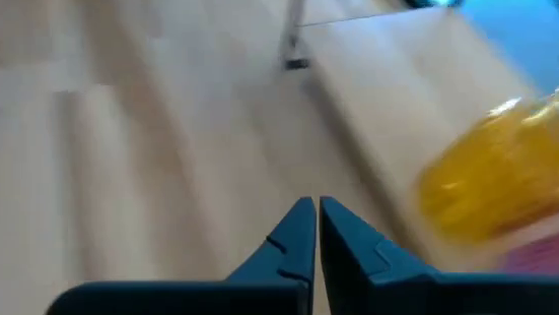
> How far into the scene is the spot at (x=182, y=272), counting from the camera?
217 millimeters
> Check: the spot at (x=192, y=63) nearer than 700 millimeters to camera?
yes
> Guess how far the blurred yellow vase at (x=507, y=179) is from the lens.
162 millimeters
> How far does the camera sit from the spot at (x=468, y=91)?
290 millimeters
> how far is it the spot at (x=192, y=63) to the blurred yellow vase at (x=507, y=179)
266 millimeters
